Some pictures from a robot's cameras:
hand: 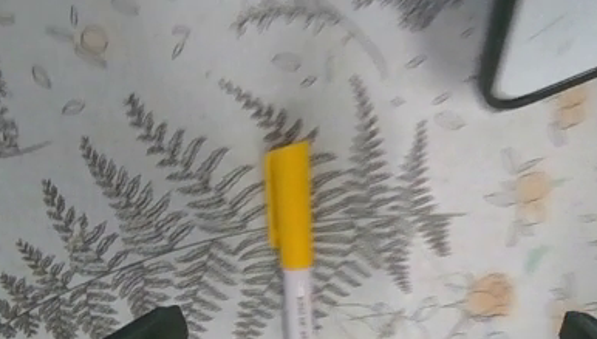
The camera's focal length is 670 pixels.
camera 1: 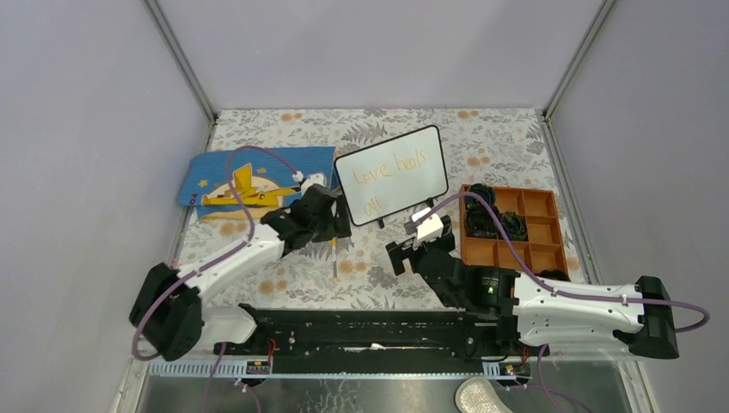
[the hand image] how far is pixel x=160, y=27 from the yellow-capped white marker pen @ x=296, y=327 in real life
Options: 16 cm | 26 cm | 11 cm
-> 11 cm
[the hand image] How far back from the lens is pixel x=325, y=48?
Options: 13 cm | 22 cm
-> 22 cm
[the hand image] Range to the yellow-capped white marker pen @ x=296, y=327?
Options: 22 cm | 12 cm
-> 22 cm
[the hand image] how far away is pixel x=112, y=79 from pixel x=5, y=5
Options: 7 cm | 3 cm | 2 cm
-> 3 cm
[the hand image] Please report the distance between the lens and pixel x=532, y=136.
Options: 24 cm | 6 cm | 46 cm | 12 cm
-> 24 cm
